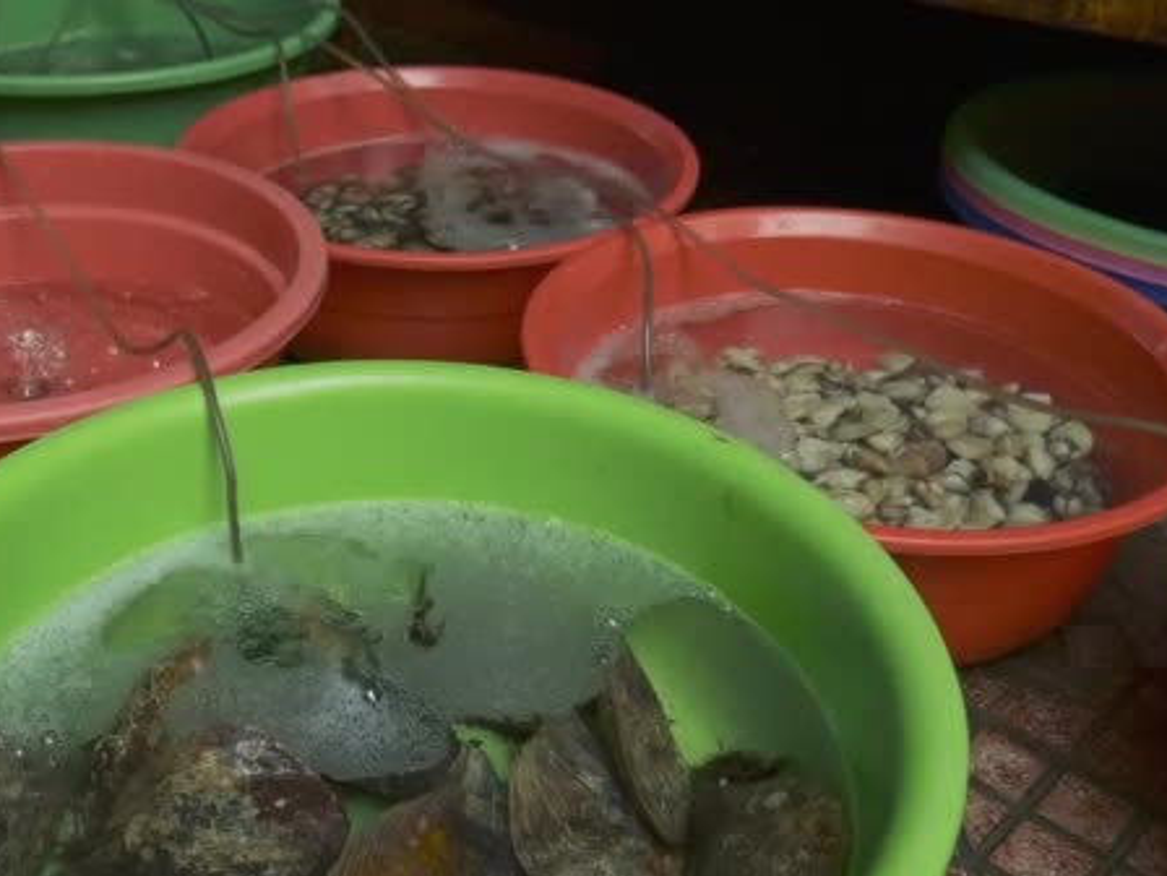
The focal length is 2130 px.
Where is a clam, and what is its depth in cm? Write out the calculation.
Pixel: (644, 749)
Endpoints: (616, 658), (678, 846)
Apparent size = √((678 − 616)² + (846 − 658)²) = 198 px
True size ≈ 11.0 cm
Distance from the camera = focal length × true size / apparent size = 2130 × 11.0 / 198 = 118.3 cm
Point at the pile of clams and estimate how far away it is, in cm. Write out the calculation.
Pixel: (905, 441)
Endpoints: (670, 384), (1103, 488)
Apparent size = √((1103 − 670)² + (488 − 384)²) = 445 px
True size ≈ 33.3 cm
Distance from the camera = focal length × true size / apparent size = 2130 × 33.3 / 445 = 159.4 cm
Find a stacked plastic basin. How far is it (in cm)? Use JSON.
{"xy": [1087, 173], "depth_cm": 190.8}
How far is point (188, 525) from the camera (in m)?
1.283
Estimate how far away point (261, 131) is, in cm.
188.6
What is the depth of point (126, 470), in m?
1.243
